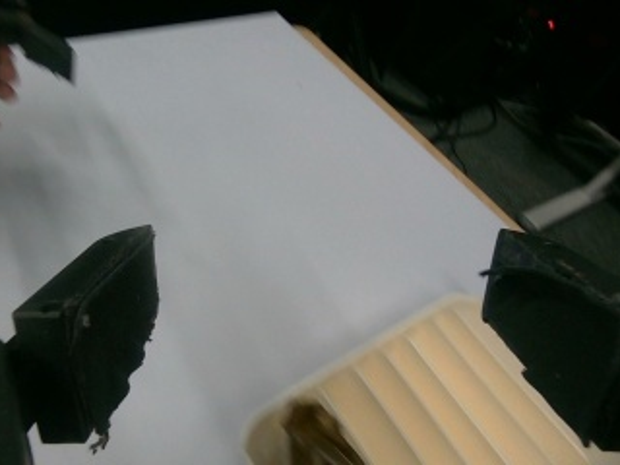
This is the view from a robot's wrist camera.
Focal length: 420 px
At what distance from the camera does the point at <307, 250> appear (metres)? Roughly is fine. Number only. 0.41
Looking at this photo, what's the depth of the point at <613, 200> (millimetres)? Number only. 1735
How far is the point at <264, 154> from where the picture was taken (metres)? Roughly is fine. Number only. 0.48
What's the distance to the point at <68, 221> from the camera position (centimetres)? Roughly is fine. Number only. 37
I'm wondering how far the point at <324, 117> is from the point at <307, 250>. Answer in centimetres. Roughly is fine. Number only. 22
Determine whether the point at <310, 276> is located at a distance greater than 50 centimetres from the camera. no
